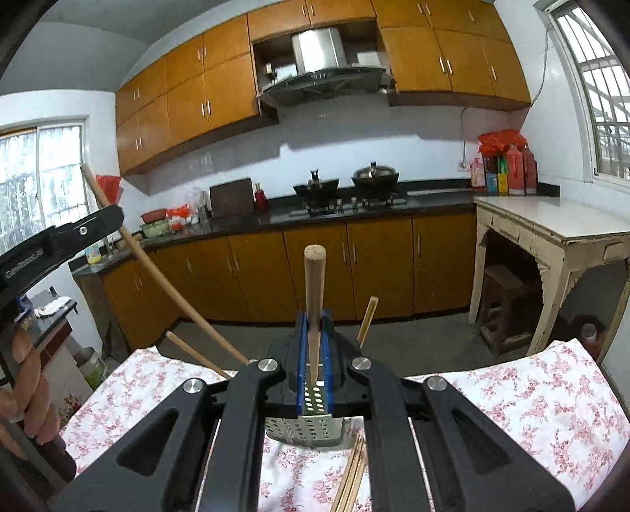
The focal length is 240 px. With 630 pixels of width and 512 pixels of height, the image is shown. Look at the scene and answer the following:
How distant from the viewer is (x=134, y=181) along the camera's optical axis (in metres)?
1.98

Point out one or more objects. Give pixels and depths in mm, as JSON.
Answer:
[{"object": "kitchen cabinets", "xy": [294, 272], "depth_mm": 1520}]

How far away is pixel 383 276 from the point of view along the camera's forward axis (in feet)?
4.69

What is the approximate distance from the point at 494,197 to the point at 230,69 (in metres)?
1.95

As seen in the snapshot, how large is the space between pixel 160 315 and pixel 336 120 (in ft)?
6.91

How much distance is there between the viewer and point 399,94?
1.26 meters

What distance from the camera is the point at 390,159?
5.539 feet

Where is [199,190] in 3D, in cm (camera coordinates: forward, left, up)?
(202.0, 106.5, 60.5)

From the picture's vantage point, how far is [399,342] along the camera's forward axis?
133.4 centimetres

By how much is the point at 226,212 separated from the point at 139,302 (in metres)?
1.06

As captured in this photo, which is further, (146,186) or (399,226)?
(146,186)

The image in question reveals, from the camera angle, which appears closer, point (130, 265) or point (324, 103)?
point (130, 265)

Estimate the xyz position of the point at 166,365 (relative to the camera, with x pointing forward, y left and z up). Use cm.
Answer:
(51.0, 39.4, -28.9)

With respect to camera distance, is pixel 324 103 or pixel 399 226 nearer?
pixel 399 226

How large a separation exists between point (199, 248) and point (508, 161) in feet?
7.52

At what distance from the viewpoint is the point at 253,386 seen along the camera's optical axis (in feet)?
0.22

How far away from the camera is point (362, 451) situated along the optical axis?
27.8 centimetres

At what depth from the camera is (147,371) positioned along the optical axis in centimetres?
47.9
